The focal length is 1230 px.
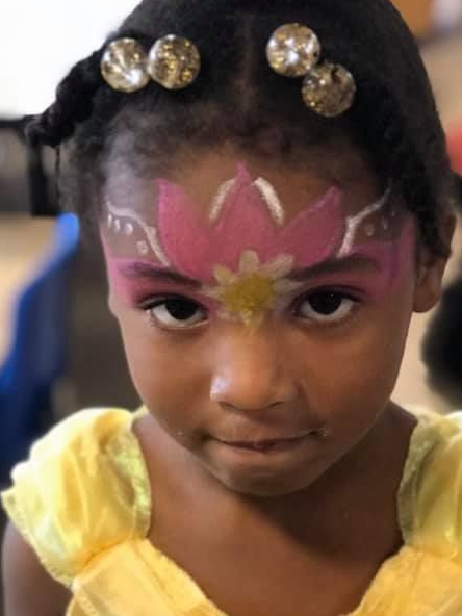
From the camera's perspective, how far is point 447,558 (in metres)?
0.62

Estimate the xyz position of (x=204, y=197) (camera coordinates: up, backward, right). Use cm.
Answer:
(5, -51, -1)

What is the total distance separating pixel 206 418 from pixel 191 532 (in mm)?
119

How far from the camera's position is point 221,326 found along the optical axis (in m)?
0.52

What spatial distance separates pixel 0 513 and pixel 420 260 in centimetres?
130

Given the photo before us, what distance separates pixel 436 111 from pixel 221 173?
0.11 meters

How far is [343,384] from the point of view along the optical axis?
522 mm

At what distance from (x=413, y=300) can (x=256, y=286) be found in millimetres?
90

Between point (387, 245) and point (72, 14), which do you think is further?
point (72, 14)

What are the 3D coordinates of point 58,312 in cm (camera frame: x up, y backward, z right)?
(-1, -166, -23)

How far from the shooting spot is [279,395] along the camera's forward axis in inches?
19.9

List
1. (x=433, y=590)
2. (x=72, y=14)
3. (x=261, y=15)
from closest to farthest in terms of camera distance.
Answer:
(x=261, y=15), (x=433, y=590), (x=72, y=14)

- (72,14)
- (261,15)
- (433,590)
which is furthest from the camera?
(72,14)

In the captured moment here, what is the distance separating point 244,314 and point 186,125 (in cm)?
8

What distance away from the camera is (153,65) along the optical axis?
19.7 inches

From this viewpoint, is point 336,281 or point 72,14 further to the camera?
point 72,14

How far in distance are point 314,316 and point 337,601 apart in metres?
0.18

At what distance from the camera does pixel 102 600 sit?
0.62 metres

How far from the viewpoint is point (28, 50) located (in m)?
1.19

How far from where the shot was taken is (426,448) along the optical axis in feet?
2.10

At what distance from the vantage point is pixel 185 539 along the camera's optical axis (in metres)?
0.63

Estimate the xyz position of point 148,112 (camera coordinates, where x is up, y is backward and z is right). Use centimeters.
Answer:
(8, -52, -3)

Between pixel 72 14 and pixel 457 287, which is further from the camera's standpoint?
pixel 72 14
